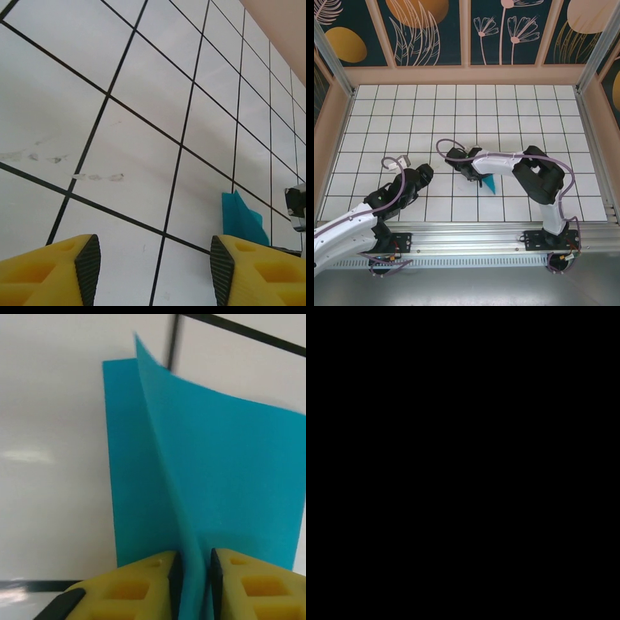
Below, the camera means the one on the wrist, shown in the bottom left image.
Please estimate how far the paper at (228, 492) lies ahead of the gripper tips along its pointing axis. approx. 1.6 cm
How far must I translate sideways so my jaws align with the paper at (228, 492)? 1.3 cm right
